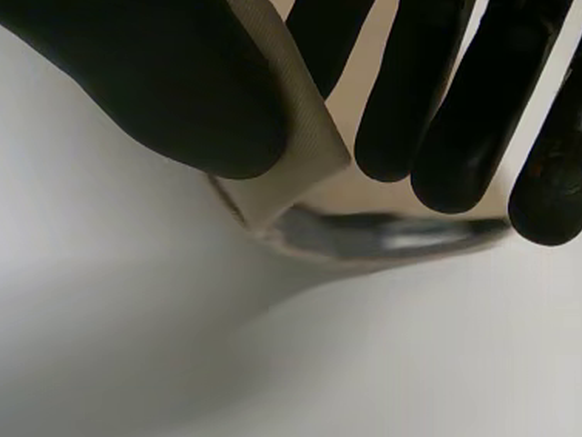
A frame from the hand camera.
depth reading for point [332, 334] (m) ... 0.400
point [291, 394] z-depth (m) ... 0.375
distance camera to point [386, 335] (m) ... 0.417
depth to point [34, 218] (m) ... 0.347
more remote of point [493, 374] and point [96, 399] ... point [493, 374]
